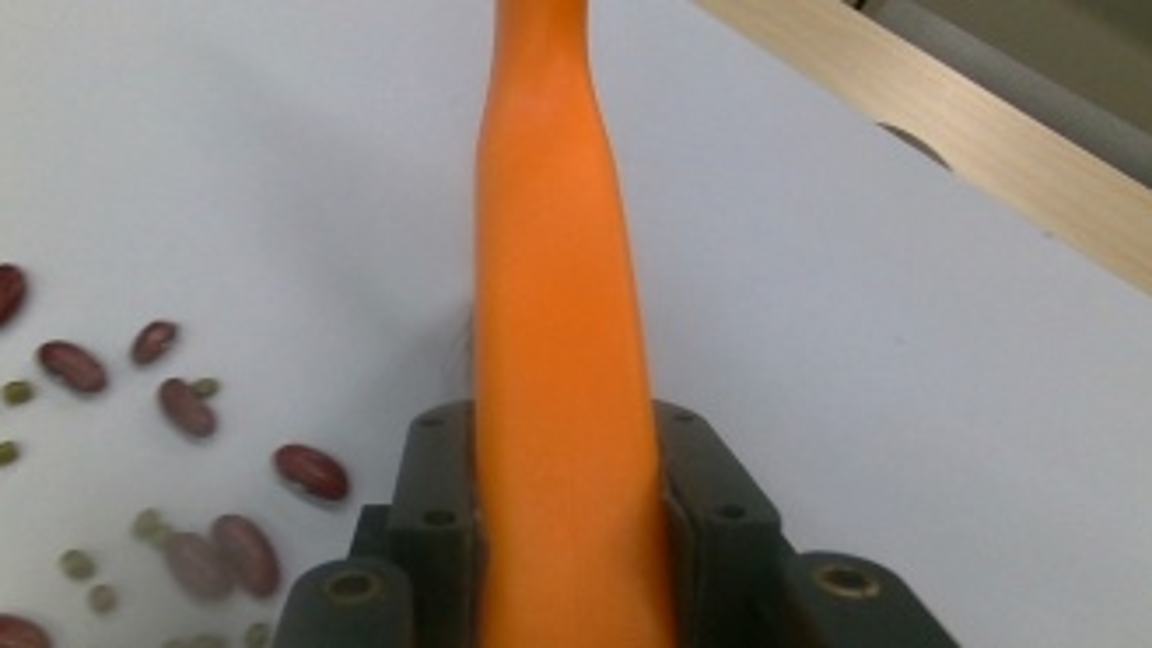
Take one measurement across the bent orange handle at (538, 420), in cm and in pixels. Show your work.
True size: about 2.0 cm
Endpoints: (477, 420), (653, 420)
Size in pixels = 653 - 477 = 176 px
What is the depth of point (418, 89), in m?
0.211
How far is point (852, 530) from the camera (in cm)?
17.3
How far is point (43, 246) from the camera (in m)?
0.164
